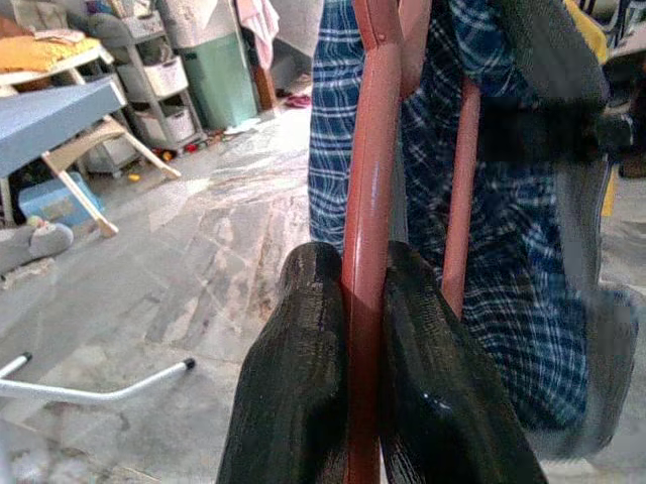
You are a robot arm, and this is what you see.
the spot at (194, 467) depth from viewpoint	35.0 in
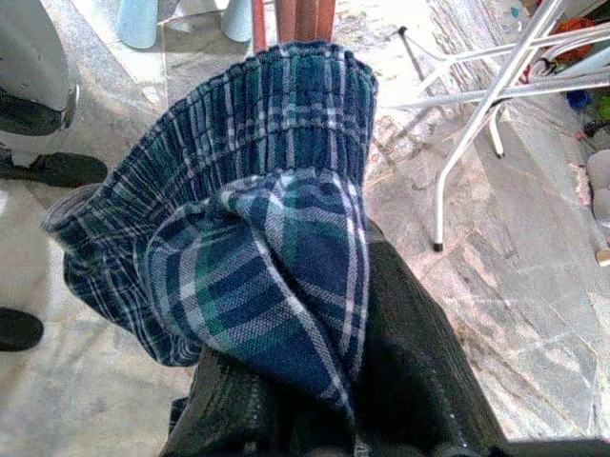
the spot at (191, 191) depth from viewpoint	3.8 in
